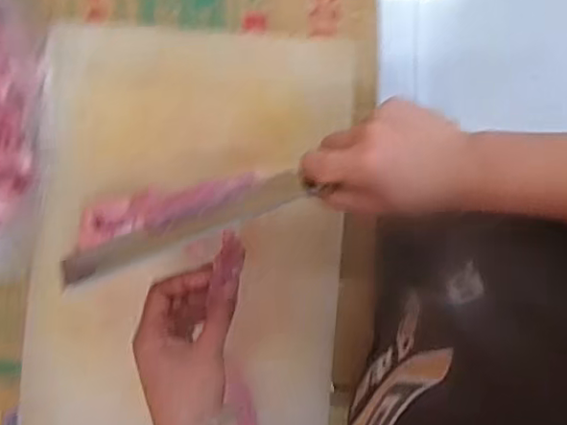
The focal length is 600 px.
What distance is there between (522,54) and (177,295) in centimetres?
123.8

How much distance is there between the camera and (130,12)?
0.635 meters

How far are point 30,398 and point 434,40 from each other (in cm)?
117.5

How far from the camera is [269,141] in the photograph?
61.8 cm

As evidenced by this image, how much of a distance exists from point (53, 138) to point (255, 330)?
0.296 metres

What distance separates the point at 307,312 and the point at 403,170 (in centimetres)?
27.1

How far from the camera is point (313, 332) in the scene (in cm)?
64.8

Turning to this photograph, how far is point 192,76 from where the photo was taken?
63.3 centimetres

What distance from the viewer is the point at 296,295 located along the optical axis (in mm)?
645

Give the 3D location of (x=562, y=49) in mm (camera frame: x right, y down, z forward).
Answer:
(697, -407, 1399)

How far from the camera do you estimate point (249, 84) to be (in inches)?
24.33

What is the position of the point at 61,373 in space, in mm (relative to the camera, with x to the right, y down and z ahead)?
(-236, 166, 696)

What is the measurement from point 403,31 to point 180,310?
112.5 cm

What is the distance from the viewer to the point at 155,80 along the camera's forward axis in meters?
0.638

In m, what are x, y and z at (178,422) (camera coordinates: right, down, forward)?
(-0.075, 0.150, 0.477)

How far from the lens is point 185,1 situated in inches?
24.59

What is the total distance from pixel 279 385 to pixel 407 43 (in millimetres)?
1042

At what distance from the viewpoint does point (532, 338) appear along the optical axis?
0.335 meters
